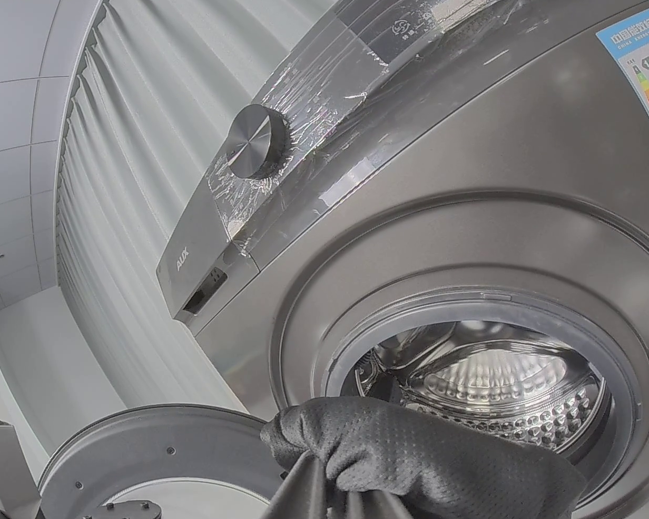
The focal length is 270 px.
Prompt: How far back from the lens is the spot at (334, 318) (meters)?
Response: 0.248 m.

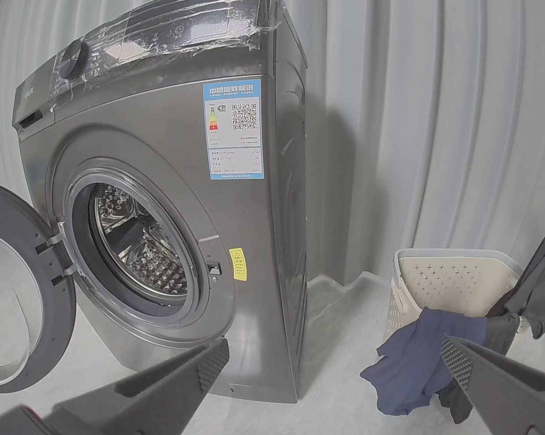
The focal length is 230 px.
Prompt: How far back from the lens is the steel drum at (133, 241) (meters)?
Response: 0.677 m.

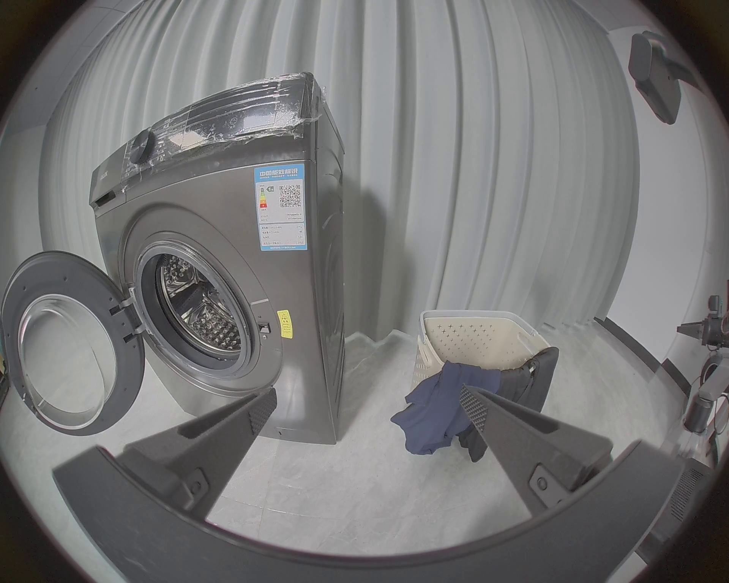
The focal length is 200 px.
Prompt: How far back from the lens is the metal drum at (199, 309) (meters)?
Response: 0.567 m.

